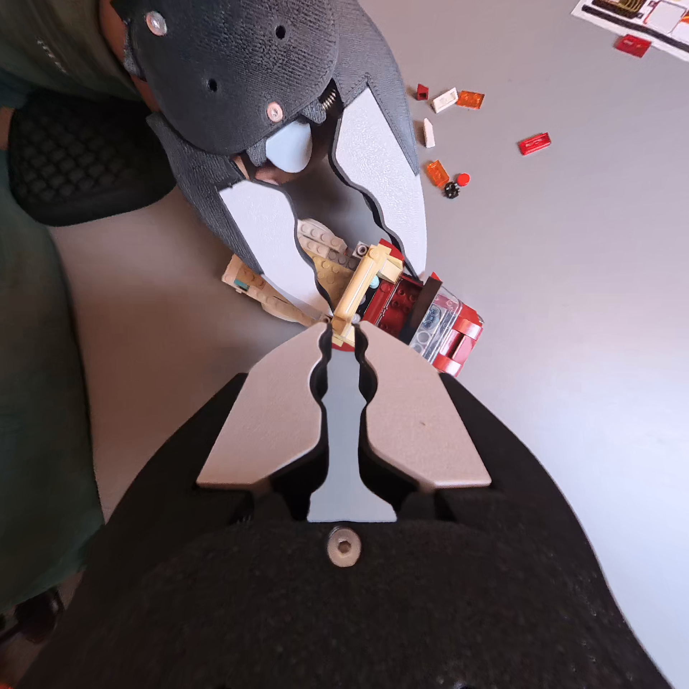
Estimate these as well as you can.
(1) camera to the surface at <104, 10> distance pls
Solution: 14.2 centimeters
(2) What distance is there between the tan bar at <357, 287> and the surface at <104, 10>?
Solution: 18.4 centimeters
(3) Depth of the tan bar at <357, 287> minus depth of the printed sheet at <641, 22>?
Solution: -4.0 centimeters
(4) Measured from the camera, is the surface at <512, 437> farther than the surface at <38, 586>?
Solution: Nope
